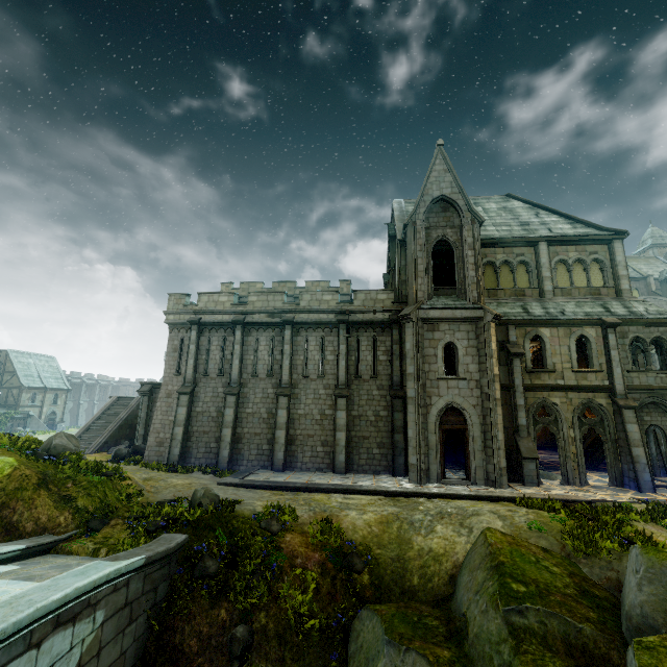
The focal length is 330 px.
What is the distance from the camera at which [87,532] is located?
961 centimetres

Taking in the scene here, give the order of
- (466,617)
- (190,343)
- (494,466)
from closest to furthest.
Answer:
(466,617)
(494,466)
(190,343)

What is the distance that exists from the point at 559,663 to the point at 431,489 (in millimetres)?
9247

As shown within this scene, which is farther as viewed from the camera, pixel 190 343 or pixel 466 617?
pixel 190 343

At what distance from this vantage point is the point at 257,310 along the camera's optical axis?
21.3 metres

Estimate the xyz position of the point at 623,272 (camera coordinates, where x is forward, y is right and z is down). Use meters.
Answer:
(19.55, 17.01, -3.57)

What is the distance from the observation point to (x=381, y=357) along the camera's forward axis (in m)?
20.2

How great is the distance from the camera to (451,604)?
28.2 feet

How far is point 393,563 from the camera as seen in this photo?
33.5 feet

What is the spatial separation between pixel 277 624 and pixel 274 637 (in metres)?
0.25

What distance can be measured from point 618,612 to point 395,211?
23.6 m

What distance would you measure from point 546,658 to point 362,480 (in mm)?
11253

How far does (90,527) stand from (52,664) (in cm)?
459

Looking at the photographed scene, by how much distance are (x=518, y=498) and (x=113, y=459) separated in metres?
21.6

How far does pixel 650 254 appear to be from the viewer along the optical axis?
6319 cm

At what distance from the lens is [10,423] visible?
49.1 metres

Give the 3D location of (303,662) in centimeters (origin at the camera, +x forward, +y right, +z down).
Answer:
(820, -73, 808)

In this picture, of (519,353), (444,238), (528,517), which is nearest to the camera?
(528,517)

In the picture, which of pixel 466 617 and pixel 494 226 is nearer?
pixel 466 617

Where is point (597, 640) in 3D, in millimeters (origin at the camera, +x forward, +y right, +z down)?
(5953, 4716, 5479)

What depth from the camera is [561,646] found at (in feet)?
19.7

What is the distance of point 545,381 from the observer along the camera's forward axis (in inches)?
696

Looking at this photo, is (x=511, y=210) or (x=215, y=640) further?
(x=511, y=210)
